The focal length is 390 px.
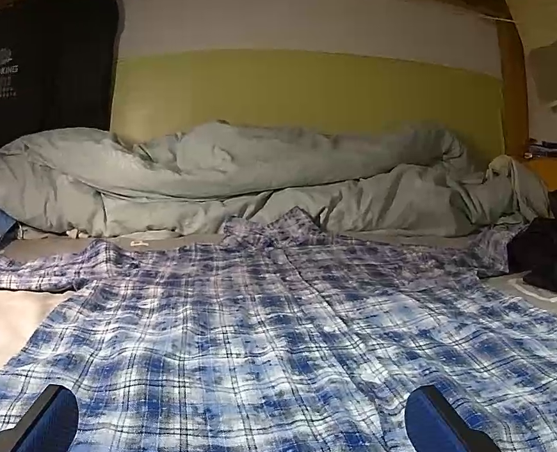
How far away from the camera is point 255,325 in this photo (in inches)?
16.72

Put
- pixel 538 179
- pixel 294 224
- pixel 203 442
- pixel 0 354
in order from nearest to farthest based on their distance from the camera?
pixel 203 442 → pixel 0 354 → pixel 294 224 → pixel 538 179

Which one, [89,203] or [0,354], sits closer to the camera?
[0,354]

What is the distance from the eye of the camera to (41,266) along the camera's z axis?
0.64 meters

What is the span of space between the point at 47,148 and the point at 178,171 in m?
0.40

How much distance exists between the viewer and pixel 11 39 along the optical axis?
1053 millimetres

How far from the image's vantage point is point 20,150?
3.069 feet

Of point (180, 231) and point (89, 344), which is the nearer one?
point (89, 344)

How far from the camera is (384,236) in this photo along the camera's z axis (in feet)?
2.99

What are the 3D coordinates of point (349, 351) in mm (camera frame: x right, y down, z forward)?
(68, 116, 351)

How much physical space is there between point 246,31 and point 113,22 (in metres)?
0.46

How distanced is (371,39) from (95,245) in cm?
117.9

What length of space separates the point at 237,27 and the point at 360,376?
1.27 metres

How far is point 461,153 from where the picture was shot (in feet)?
4.16

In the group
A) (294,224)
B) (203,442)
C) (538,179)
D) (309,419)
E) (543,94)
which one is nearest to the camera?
(203,442)

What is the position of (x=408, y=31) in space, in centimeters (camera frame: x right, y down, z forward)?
(50.7, -75.4, 132.7)

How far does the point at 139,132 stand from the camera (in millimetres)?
1277

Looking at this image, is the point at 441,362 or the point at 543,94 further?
the point at 543,94

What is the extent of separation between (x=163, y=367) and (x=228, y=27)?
4.120 ft

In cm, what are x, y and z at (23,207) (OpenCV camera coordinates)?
(-66.8, -6.7, 88.5)

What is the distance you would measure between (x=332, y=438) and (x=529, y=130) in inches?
64.90

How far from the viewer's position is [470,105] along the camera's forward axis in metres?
1.40

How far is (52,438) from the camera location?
0.256 ft
